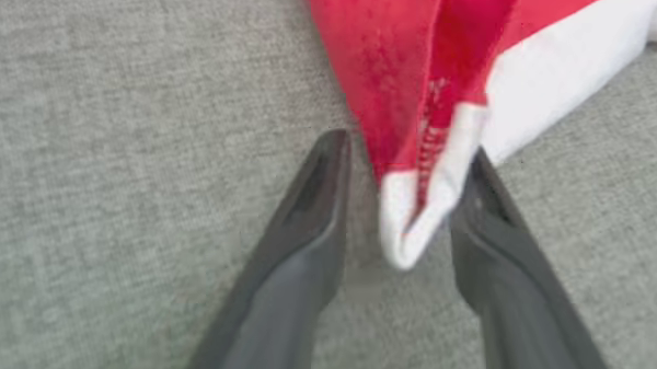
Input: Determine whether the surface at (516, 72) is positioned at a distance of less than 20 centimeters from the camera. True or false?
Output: true
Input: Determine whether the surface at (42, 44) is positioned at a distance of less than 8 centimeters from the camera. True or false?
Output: false
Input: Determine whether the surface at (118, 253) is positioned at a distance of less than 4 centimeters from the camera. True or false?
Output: false
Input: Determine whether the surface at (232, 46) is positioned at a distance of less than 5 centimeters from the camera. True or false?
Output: false
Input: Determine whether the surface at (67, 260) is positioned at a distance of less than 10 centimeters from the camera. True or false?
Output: true
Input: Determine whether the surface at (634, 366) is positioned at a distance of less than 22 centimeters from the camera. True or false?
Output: true
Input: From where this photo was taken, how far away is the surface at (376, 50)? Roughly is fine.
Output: approx. 10 centimeters
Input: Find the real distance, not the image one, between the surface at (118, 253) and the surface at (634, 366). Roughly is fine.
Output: approx. 10 centimeters
